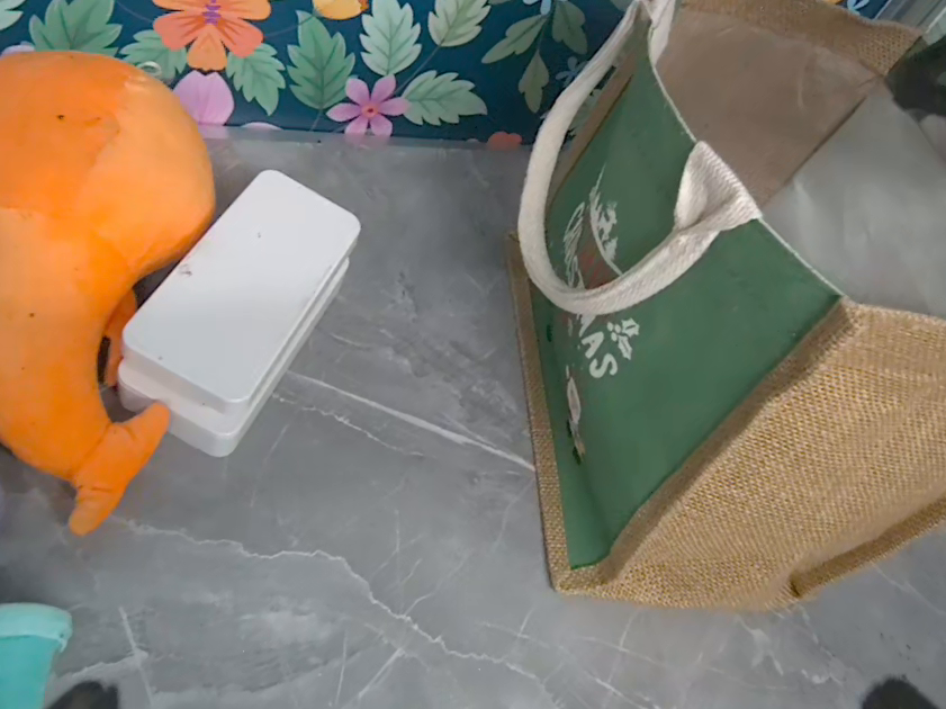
### Which way should the orange plush toy slide to reach the farther side edge of the photo, left or right?
right

### In a list sorted by decreasing x-coordinate, would an object exactly at the image centre come after or before the orange plush toy?
before

### Compared with the teal hourglass, does the orange plush toy have more room between it and the photo's bottom edge?
yes

